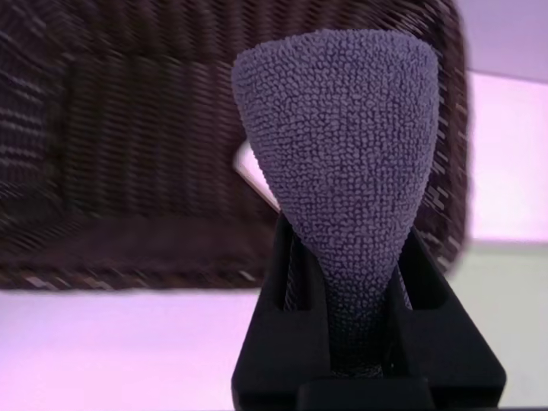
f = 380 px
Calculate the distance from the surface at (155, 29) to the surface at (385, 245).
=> 266mm
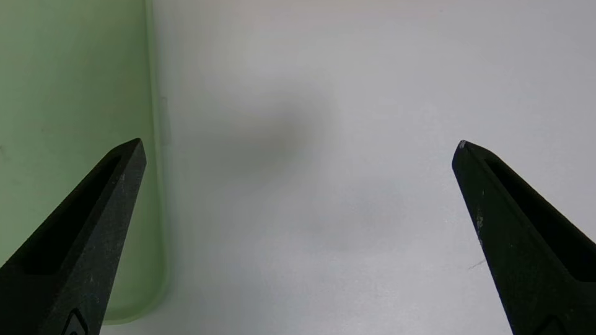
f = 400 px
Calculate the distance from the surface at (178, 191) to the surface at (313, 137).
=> 95mm
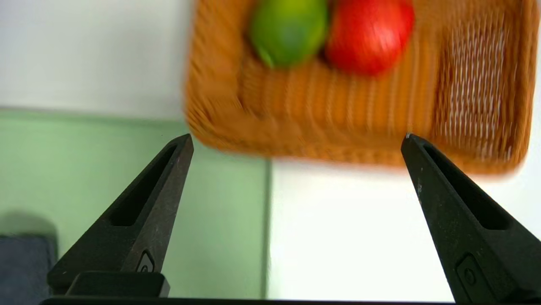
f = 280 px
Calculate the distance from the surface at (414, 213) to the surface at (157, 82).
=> 323mm
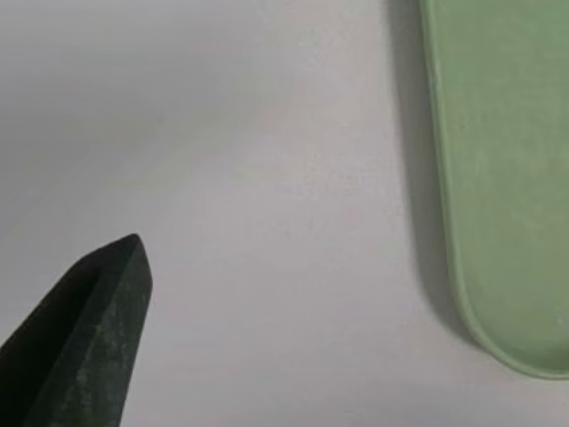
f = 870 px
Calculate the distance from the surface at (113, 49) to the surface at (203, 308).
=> 71mm
